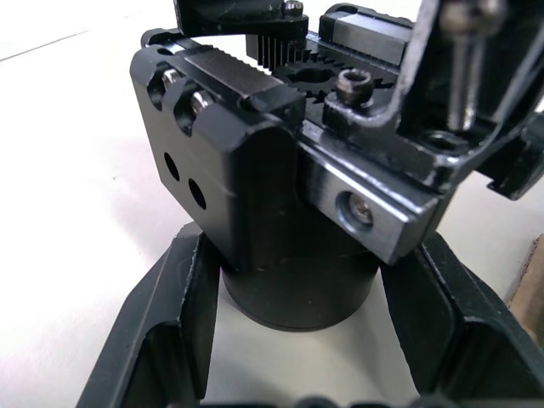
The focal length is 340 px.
Which is at a greater distance from the camera, point x=144, y=232 or point x=370, y=349?
Options: point x=144, y=232 | point x=370, y=349
point x=144, y=232
Where along the depth axis is point x=75, y=246, counting from the camera?
Options: 15.3 cm | 10.8 cm | 7.6 cm
10.8 cm
what is distance of point x=199, y=290 to the camera
Options: 3.8 cm | 6.5 cm
6.5 cm
How far away from the viewer does point x=65, y=390 sit?
Options: 2.9 cm | 4.8 cm | 1.8 cm | 7.9 cm
7.9 cm
